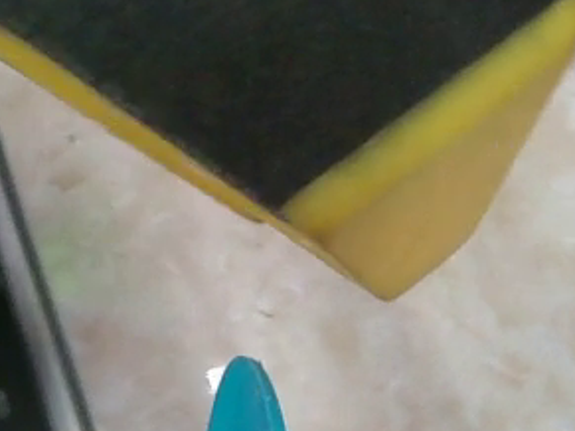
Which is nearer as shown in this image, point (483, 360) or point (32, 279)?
point (483, 360)

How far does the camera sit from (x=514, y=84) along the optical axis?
0.229 ft

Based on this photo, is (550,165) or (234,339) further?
(550,165)

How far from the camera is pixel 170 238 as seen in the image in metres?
0.339

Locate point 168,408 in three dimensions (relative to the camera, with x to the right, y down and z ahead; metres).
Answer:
(-0.046, 0.074, 0.297)

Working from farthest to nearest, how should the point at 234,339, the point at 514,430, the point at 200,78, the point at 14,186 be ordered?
1. the point at 14,186
2. the point at 234,339
3. the point at 514,430
4. the point at 200,78

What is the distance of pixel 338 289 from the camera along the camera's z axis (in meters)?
0.324

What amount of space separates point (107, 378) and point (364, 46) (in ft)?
0.869

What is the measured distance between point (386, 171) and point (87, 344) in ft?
0.876

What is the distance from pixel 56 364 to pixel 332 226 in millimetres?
264

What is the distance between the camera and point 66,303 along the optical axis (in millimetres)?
322

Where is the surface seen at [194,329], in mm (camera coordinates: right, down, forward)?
(-38, 46, 315)

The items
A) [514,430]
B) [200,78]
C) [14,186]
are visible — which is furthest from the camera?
[14,186]

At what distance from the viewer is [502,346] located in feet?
1.016

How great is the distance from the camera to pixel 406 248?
0.084 m

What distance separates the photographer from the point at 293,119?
2.45 inches

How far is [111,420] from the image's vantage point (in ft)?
0.968

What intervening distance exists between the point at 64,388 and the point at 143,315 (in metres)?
0.042

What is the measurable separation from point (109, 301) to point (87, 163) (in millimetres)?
74

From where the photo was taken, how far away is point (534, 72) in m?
0.070

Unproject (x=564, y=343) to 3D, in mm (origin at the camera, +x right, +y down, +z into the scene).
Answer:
(110, 51, 310)

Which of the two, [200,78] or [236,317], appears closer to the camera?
[200,78]

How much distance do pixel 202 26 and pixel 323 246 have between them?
22mm
